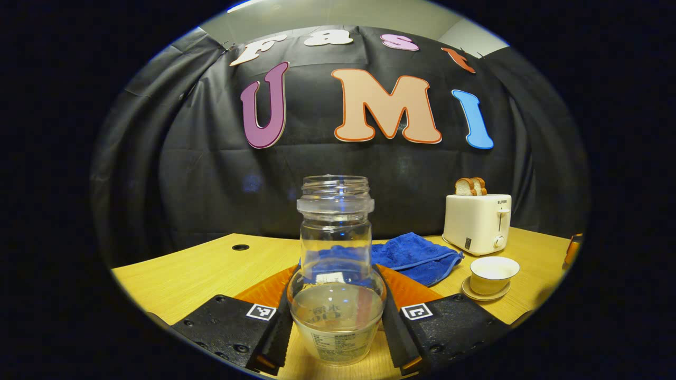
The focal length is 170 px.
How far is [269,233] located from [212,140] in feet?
1.69

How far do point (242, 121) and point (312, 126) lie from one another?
306 mm

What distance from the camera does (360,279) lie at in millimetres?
87

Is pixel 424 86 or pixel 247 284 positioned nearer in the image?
pixel 247 284

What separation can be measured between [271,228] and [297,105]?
0.52 meters

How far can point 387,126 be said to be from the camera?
0.50 meters

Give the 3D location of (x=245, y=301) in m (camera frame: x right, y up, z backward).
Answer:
(-0.053, -0.071, -0.067)

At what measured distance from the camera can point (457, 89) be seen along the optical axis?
45.8 centimetres

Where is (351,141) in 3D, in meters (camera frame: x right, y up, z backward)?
(0.044, 0.186, -0.523)

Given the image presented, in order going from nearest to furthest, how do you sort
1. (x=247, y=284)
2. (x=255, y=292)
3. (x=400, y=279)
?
(x=255, y=292), (x=400, y=279), (x=247, y=284)

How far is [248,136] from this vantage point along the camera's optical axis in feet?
1.78

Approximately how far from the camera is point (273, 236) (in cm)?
58.0

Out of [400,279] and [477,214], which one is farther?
[477,214]

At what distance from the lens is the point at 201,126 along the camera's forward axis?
21.49 inches

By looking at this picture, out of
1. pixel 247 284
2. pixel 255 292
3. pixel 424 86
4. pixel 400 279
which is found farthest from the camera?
pixel 424 86

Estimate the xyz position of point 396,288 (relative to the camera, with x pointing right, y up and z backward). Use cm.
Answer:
(3.9, -7.3, -9.0)

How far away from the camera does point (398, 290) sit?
0.09 metres

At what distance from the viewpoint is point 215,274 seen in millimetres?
266

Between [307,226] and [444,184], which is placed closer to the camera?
[307,226]

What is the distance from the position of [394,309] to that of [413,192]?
51.4 centimetres

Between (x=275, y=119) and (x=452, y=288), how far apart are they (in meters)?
0.74

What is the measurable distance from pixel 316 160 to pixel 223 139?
42.7cm

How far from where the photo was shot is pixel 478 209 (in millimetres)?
307
